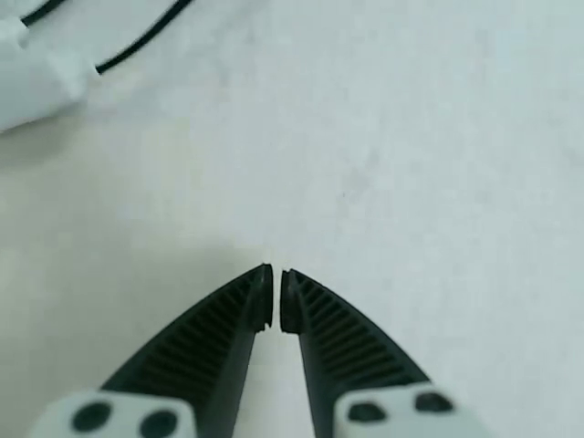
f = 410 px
- Depth estimate for pixel column 350, row 317, please. (Unit: centimetres) Digits only.
= 10.6
- How much distance separates the camera from pixel column 276, row 409 in centimetres? Digits only.
= 14.3
- Depth estimate for pixel column 202, row 292, please. (Unit: centimetres) Digits only.
= 15.3
